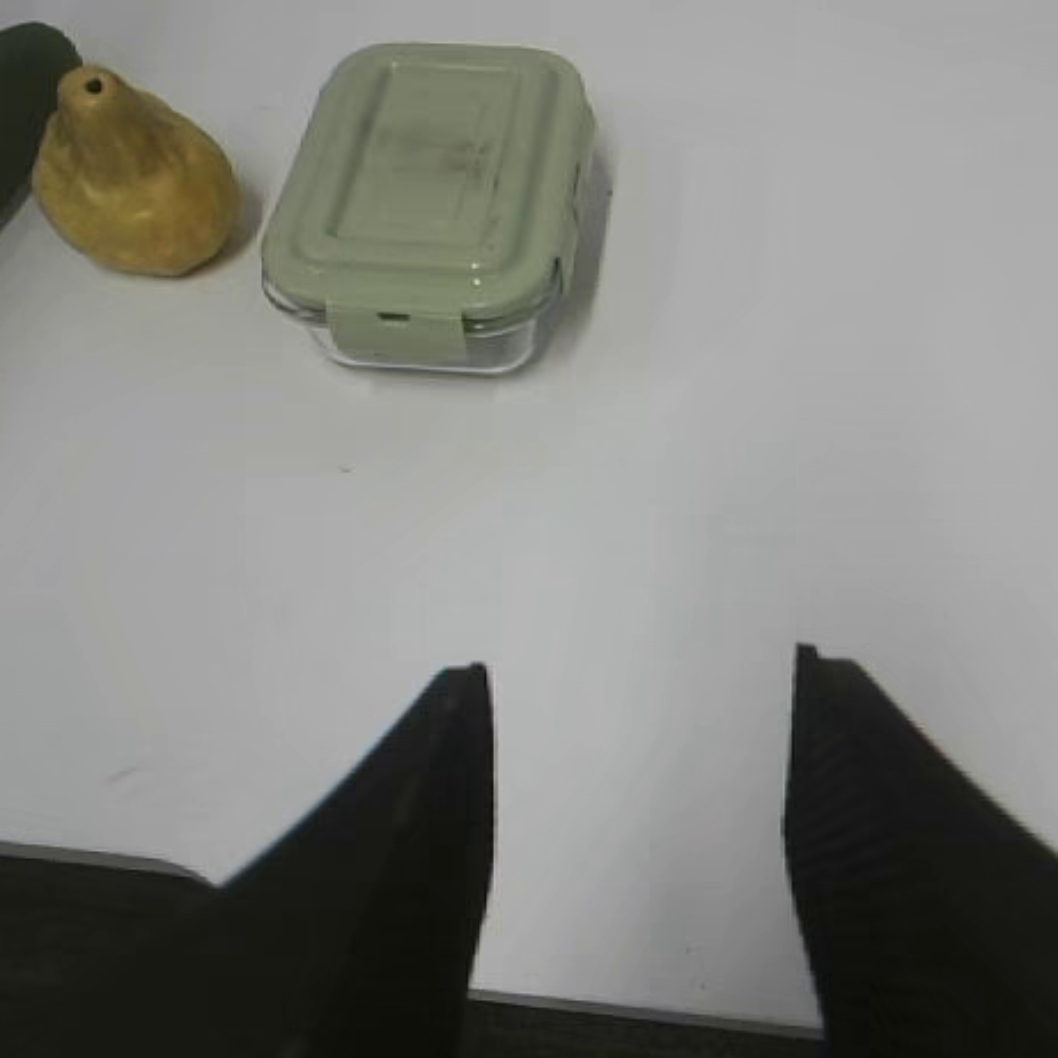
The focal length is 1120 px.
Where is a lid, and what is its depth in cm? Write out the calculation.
Pixel: (423, 223)
Endpoints: (290, 174), (575, 219)
Size in the image = √((575 - 290)² + (219 - 174)²) = 289 px
True size ≈ 10.3 cm
Distance = focal length × true size / size in the image = 1120 × 10.3 / 289 = 39.9 cm
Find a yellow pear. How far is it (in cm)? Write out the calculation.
Pixel: (131, 182)
Endpoints: (89, 254), (171, 111)
Size in the image = √((171 - 89)² + (254 - 111)²) = 165 px
True size ≈ 6.4 cm
Distance = focal length × true size / size in the image = 1120 × 6.4 / 165 = 43.4 cm
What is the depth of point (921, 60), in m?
0.531
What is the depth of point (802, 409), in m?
0.420
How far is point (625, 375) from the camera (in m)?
0.430
